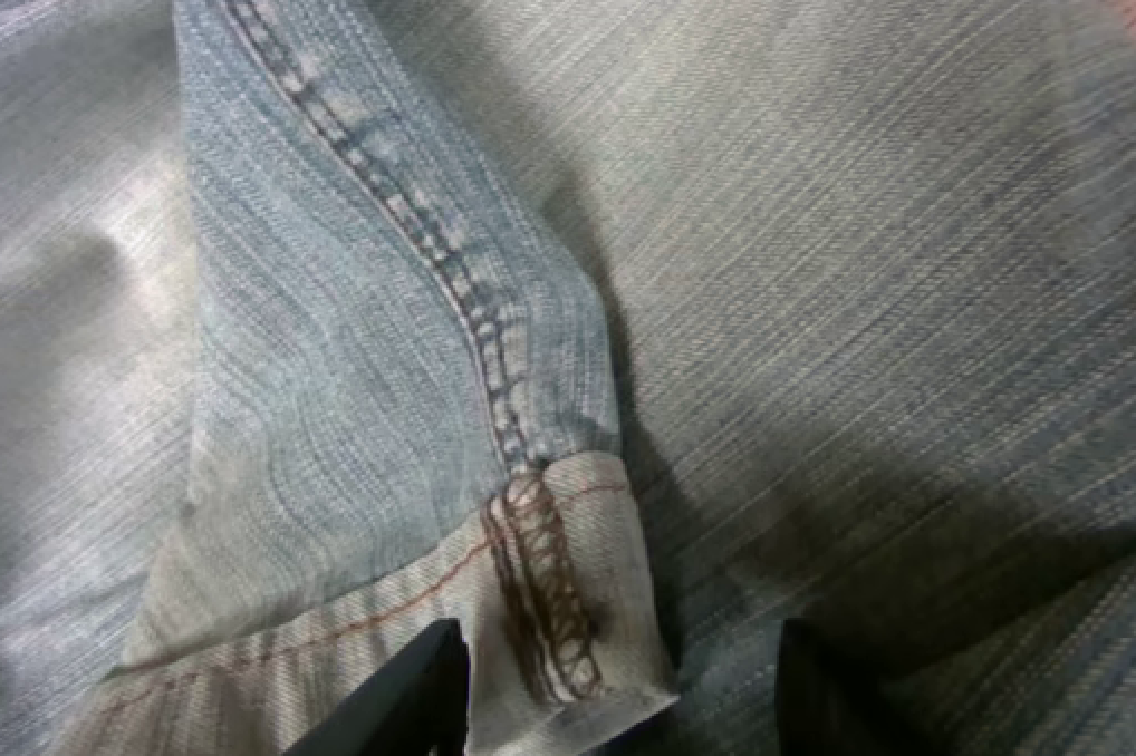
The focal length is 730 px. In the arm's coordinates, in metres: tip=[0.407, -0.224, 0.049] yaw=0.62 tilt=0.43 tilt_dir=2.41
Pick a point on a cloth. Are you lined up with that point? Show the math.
Cloth: pixel (784, 244)
Where the gripper would land: (620, 654)
Error right in the image ≈ 0.020 m
Error up in the image ≈ 0.054 m
Image right, in the arm's axes = (cos(yaw), sin(yaw)) = (cos(0.62), sin(0.62)) = (0.814, 0.581)
Image up, in the arm's axes = (-sin(yaw), cos(yaw)) = (-0.581, 0.814)
Move = error right × image right + error up × image up = 0.020 × (0.814, 0.581) + 0.054 × (-0.581, 0.814) = (-0.015, 0.056) m
New position = tip + move = (0.407, -0.224) + (-0.015, 0.056) = (0.392, -0.168) m
Distance to move = √((-0.015)² + 0.056²) = 0.058 m
Lined up (within 0.02 m)? 0.058 ≥ 0.02, so no
